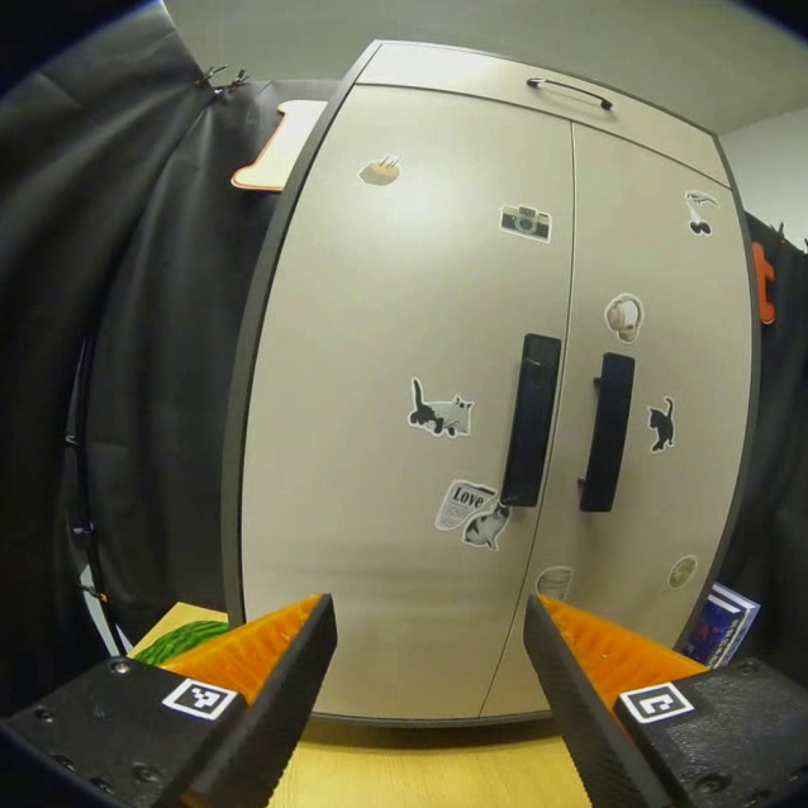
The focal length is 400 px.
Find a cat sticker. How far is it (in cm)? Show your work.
Pixel: (442, 412)
Endpoints: (412, 402), (471, 426)
Size in pixels = √((471 - 412)² + (426 - 402)²) = 64 px
Real size ≈ 4.9 cm
Depth = focal length · real size / size in pixels = 400 · 4.9 / 64 = 30.6 cm
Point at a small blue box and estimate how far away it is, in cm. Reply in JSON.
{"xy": [721, 623], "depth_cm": 37.7}
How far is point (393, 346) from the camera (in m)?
0.298
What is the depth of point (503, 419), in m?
0.311
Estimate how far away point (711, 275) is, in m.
0.323
